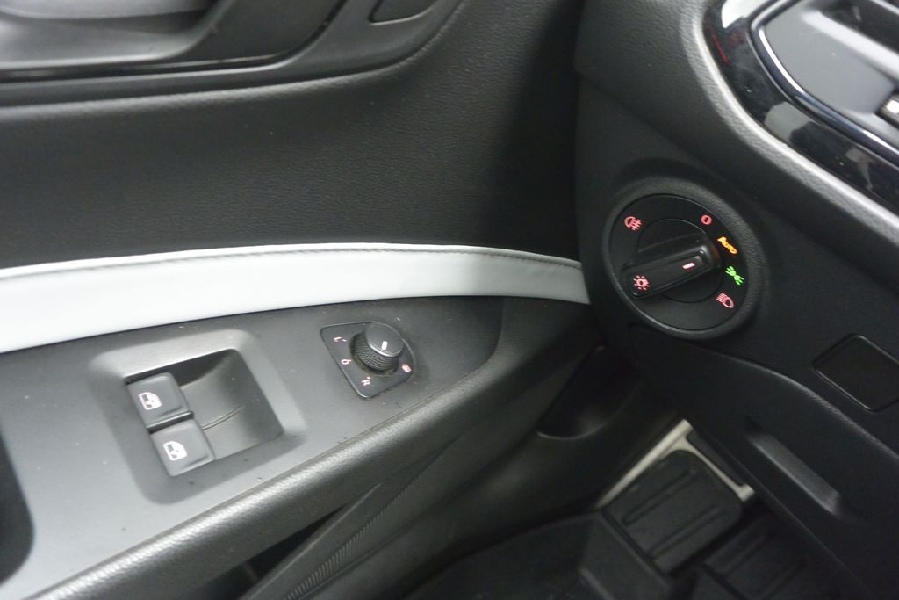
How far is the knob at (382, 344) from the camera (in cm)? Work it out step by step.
Edge pixels: (355, 336), (400, 359)
True size ≈ 2.7 cm
Size in pixels = √((400 - 355)² + (359 - 336)²) = 51 px
Focal length ≈ 670 px
Depth = focal length · true size / size in pixels = 670 · 2.7 / 51 = 35.5 cm
